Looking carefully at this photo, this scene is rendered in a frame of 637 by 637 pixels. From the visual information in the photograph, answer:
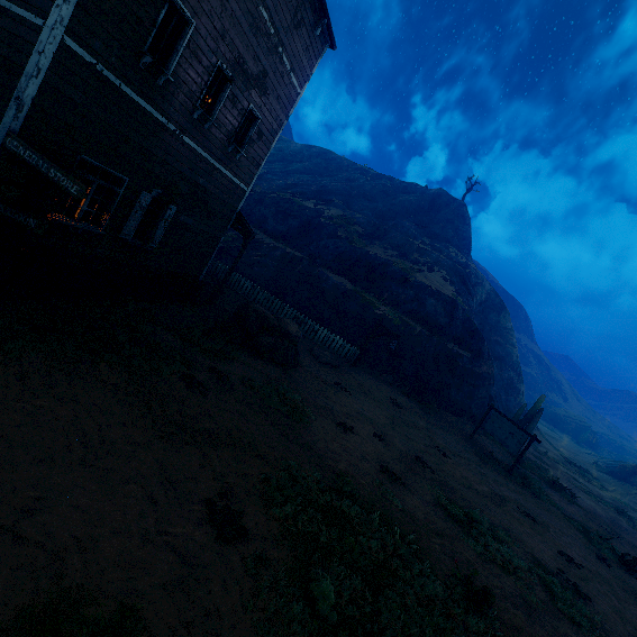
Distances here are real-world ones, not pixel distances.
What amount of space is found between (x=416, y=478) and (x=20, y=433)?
953cm

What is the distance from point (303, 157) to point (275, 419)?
5553 centimetres

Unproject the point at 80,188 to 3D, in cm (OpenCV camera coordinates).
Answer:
(-398, -218, 589)

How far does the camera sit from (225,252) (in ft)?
81.0

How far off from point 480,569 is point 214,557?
6.35 m

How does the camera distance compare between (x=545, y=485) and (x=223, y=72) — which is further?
(x=545, y=485)

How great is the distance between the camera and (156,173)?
9.39m

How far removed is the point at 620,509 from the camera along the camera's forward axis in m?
25.2

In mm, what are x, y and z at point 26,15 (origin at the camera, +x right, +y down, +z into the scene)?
(-5009, -5213, 5964)

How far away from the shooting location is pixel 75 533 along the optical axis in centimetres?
402

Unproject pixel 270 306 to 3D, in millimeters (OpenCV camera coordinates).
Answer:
(-2925, -777, 21810)

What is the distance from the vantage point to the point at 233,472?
640 cm

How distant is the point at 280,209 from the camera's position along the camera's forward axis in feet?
110

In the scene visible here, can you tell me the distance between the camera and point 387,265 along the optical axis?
28466mm

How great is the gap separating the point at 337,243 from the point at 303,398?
67.5 feet

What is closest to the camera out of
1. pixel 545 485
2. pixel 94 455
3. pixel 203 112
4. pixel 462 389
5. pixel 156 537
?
pixel 156 537

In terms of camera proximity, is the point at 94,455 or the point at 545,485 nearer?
the point at 94,455

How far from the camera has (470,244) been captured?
154 feet

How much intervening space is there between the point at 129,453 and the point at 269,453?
9.41ft

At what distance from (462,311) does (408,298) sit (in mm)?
4905

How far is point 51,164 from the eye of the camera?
232 inches

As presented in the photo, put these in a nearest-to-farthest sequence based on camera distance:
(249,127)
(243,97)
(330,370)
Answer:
(243,97), (249,127), (330,370)
